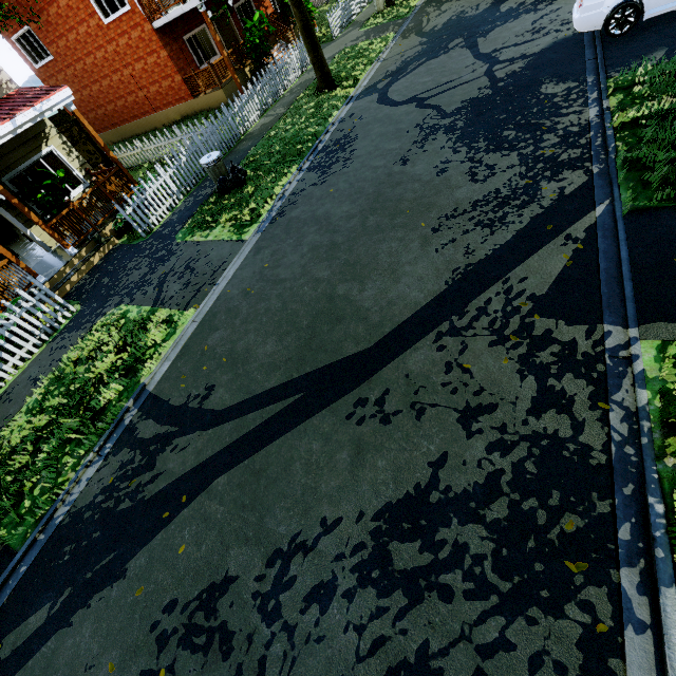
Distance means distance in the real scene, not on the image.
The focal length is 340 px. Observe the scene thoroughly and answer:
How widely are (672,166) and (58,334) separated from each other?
12.4 metres

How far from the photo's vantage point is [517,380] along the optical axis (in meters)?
3.90

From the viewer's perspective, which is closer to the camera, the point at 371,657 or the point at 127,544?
the point at 371,657

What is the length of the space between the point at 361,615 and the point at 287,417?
232cm

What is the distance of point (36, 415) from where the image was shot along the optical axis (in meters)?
6.60

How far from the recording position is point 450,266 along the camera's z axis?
17.6ft

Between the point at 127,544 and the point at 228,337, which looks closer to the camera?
the point at 127,544

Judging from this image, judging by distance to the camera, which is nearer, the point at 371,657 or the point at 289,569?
the point at 371,657

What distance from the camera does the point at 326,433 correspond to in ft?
14.1

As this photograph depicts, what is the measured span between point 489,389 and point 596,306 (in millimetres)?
1717

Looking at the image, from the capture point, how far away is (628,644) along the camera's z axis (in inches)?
97.3

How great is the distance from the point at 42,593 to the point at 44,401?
12.5ft

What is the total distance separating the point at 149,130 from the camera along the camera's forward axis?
19.9 m

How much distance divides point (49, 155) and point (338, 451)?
13762 millimetres

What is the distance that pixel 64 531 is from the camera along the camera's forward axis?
481cm

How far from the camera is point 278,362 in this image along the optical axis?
5.36 m

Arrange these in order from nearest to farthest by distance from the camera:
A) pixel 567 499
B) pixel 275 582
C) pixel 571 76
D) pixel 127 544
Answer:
pixel 567 499 < pixel 275 582 < pixel 127 544 < pixel 571 76

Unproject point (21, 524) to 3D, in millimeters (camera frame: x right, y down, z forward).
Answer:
(-4819, 2840, 5148)

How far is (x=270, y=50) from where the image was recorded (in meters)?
17.5

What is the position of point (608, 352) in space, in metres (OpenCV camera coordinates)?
(3.02, 0.16, 3.77)

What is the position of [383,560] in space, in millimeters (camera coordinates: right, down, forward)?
(446, 2158, 3281)

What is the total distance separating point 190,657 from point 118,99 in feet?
82.3

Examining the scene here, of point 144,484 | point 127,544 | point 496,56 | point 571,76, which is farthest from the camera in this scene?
point 496,56
